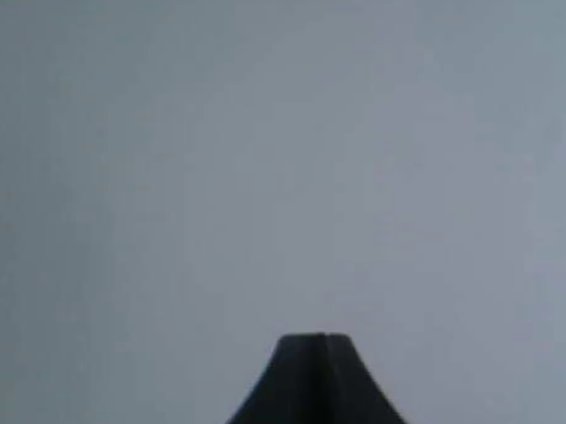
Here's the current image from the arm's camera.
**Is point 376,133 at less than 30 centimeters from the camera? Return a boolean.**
False

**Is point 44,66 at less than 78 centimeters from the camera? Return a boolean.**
True

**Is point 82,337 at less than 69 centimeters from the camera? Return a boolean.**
True

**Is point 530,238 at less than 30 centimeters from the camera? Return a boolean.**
False

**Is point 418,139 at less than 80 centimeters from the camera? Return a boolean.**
True

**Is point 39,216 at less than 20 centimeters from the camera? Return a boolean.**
False

